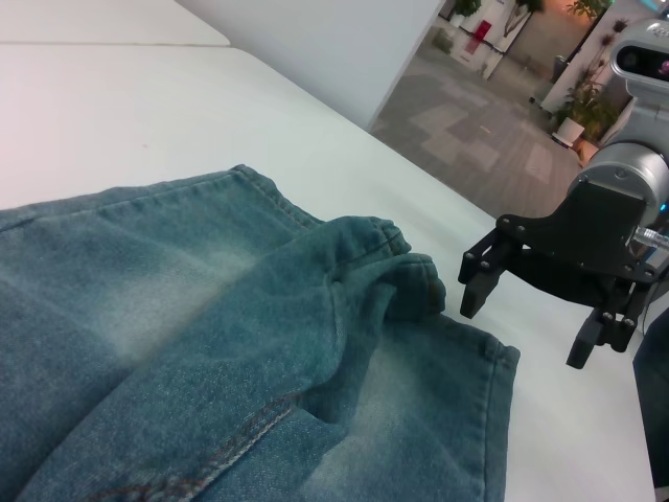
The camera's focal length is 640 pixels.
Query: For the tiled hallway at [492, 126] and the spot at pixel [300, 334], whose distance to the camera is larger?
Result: The tiled hallway at [492, 126] lies farther out.
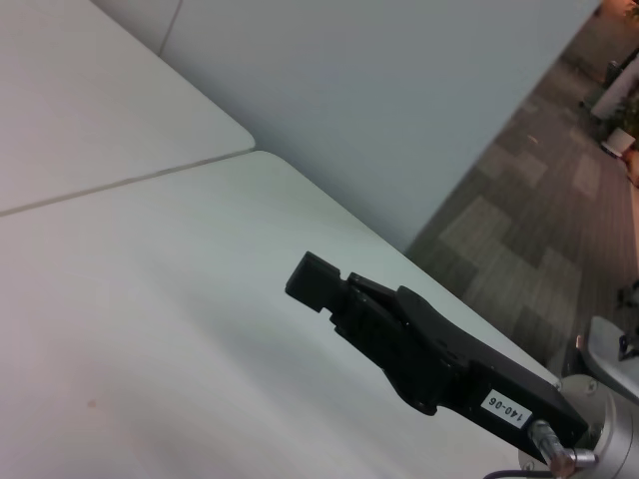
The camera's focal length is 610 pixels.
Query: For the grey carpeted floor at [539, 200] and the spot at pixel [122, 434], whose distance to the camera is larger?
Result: The grey carpeted floor at [539, 200] lies farther out.
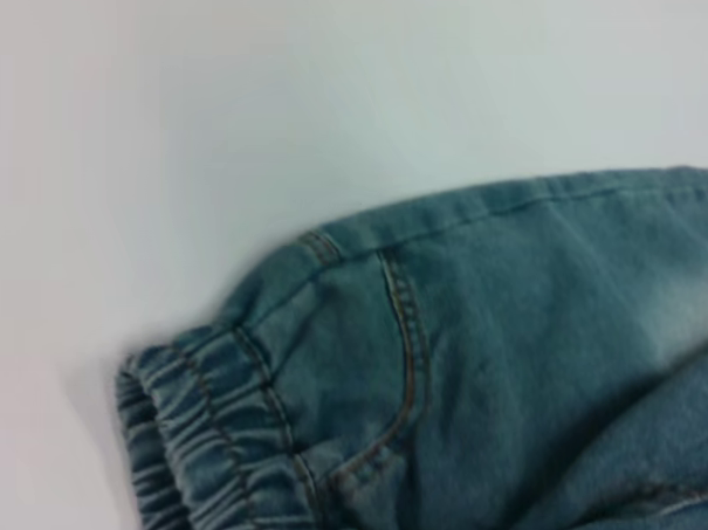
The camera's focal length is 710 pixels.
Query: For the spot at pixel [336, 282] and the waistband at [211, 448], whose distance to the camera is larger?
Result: The spot at pixel [336, 282] lies farther out.
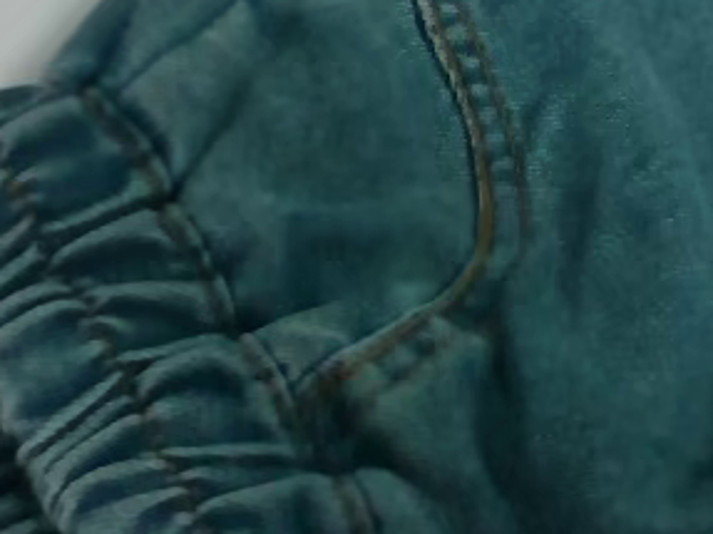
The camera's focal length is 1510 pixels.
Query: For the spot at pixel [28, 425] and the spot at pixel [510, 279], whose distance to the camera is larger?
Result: The spot at pixel [510, 279] lies farther out.
